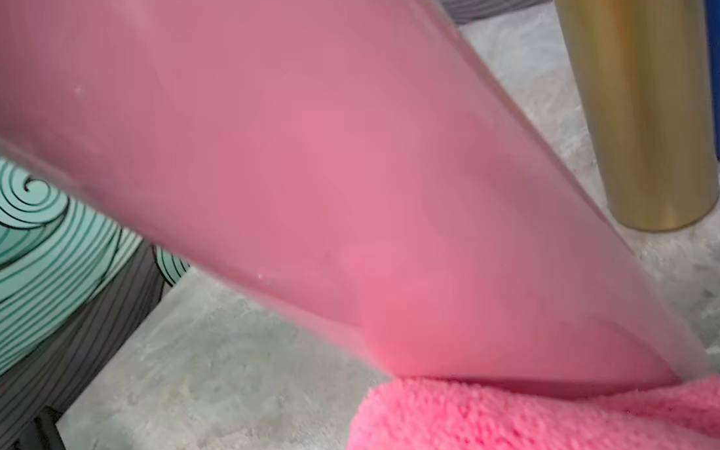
I want to know how far the pink thermos at (213, 111) is from the camera. I need it in millimeters. Roughly is fine. Along the camera's viewing axis, the pink thermos at (213, 111) is 54 millimetres out.
Estimate the distance from the camera to point (312, 399). I need it in millimeters. Roughly is fine. In camera coordinates, point (312, 399) has a depth of 353 millimetres.
is point (75, 227) more distant from the lens than point (196, 82) Yes.
the depth at point (367, 414)? I need it in millimeters. Roughly is fine. The camera depth at point (367, 414) is 78 millimetres.
Which of the two, point (285, 411) or point (563, 429), is further from the camera? Of point (285, 411) and point (563, 429), the one sitting further away is point (285, 411).
Distance of point (411, 406) from the lens? I need it in millimeters. Roughly is fine. The distance from the camera to point (411, 406) comes out to 74 millimetres.
